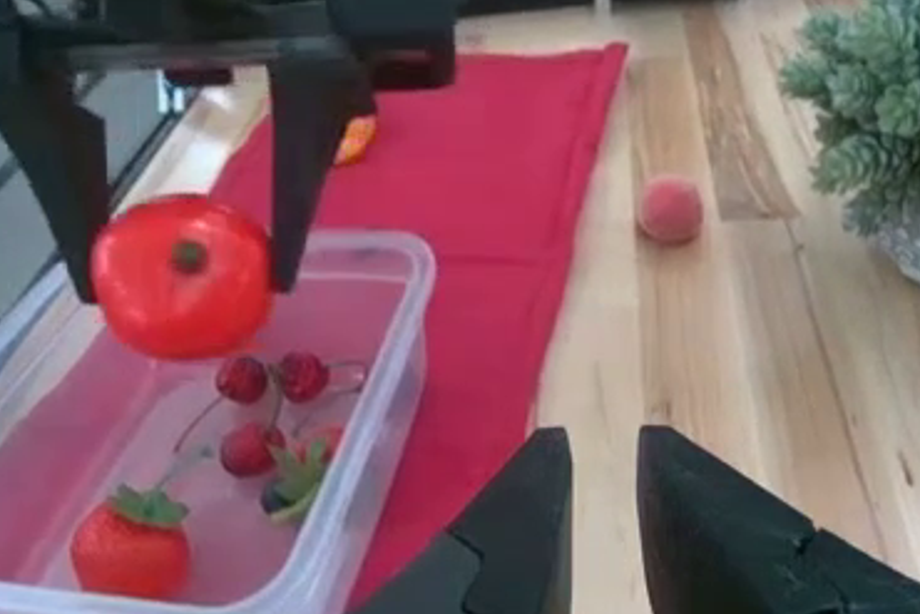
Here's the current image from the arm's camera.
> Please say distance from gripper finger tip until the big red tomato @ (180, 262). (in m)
0.189 m, roughly.
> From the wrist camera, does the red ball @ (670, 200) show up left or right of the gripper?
My answer: right.
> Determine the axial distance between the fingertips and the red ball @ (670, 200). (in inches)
11.5 in more.
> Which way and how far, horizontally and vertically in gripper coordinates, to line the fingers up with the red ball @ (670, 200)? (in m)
The in-plane displacement from the gripper axis to the red ball @ (670, 200) amounts to 0.059 m to the right and 0.030 m down.
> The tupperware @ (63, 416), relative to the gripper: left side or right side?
Confirmed: left.
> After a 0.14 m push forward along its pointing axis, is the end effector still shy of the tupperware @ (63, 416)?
yes
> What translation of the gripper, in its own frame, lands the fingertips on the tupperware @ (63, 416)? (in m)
Move the gripper 0.201 m to the left, 0.098 m down and 0.196 m forward.
